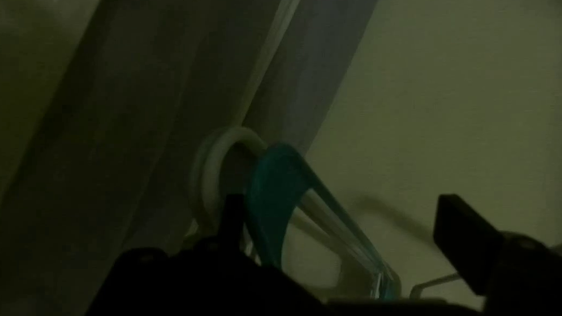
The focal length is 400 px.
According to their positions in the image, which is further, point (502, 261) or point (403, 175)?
point (403, 175)

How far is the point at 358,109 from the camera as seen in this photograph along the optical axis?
57.9 cm

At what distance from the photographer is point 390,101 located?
583 mm

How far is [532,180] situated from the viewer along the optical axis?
0.548 meters

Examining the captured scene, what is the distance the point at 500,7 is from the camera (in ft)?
2.056

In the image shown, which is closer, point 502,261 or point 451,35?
point 502,261

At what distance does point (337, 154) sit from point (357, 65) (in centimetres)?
14.3

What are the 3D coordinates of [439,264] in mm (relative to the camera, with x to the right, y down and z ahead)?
(204, 138, 522)

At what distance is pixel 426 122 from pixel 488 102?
0.095 meters

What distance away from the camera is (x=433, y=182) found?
0.550 meters

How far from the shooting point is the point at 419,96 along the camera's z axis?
58.5cm

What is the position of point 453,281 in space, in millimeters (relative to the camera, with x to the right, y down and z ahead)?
(218, 156, 515)

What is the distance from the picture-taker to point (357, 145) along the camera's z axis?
0.565 m

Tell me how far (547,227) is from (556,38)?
28.7 cm

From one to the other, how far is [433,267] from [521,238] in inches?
17.22

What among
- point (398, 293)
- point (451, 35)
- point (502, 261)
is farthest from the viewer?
point (451, 35)

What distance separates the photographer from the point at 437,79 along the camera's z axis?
0.592 m

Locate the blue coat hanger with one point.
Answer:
(275, 195)
